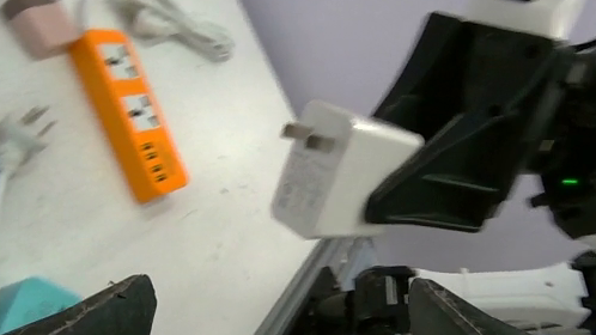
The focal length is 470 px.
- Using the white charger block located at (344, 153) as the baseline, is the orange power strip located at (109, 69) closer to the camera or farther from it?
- farther
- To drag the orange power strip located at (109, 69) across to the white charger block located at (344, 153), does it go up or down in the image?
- down
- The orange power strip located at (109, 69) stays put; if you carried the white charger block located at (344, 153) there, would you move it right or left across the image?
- left
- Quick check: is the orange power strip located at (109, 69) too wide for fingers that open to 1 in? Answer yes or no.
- yes
